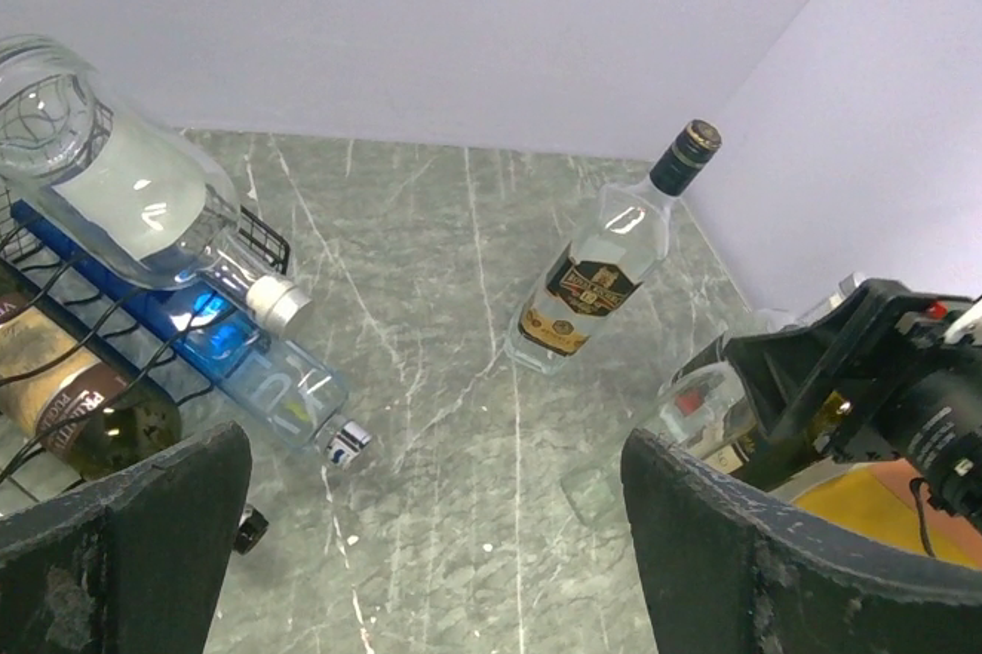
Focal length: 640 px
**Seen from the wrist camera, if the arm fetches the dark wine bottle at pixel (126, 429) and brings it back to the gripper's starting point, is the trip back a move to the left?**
No.

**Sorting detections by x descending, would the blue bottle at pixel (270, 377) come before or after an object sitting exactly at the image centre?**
After.

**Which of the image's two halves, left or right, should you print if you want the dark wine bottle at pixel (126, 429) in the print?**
Left.

